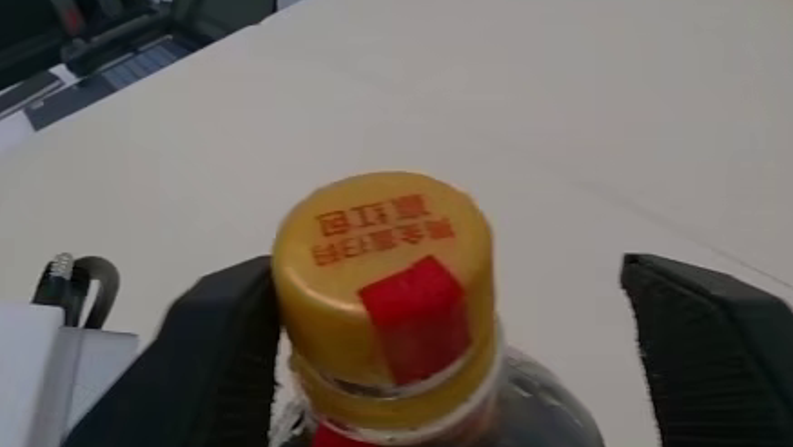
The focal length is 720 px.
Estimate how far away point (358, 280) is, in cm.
8.2
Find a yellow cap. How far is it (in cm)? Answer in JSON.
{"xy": [381, 264], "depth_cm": 8.3}
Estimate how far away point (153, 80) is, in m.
0.597
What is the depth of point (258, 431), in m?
0.081
